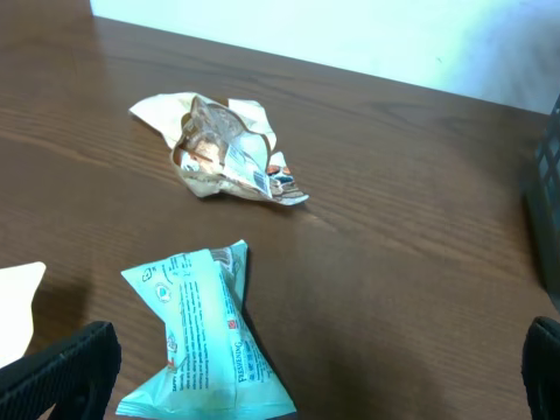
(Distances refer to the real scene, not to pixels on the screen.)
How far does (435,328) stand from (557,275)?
0.348 ft

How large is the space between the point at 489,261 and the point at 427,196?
0.289 ft

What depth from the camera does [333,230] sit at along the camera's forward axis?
0.328 meters

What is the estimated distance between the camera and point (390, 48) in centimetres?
55.4

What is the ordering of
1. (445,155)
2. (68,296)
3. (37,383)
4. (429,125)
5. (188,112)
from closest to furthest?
(37,383)
(68,296)
(188,112)
(445,155)
(429,125)

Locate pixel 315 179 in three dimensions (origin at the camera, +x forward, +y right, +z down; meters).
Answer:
(0.378, 0.036, -0.031)

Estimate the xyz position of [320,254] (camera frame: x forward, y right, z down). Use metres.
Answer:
(0.306, 0.033, 0.036)

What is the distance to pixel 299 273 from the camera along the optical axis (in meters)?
0.291

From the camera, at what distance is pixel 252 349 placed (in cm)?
20.7

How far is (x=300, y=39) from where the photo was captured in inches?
23.22

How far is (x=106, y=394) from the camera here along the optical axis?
0.304 ft

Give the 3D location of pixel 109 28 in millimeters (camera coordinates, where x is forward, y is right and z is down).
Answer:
(631, -280, -298)

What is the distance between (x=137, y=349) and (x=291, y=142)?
26.5 cm

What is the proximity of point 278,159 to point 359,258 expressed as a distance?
0.134 m

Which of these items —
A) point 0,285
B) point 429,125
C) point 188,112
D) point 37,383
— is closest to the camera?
point 37,383

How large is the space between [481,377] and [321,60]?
19.84 inches

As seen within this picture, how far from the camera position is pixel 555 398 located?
7.8cm

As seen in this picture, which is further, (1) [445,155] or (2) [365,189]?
(1) [445,155]

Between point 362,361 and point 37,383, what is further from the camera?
point 362,361

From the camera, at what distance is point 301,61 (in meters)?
0.600

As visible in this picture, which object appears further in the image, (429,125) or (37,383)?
(429,125)

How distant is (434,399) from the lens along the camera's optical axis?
226 mm

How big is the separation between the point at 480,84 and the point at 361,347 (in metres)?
0.472
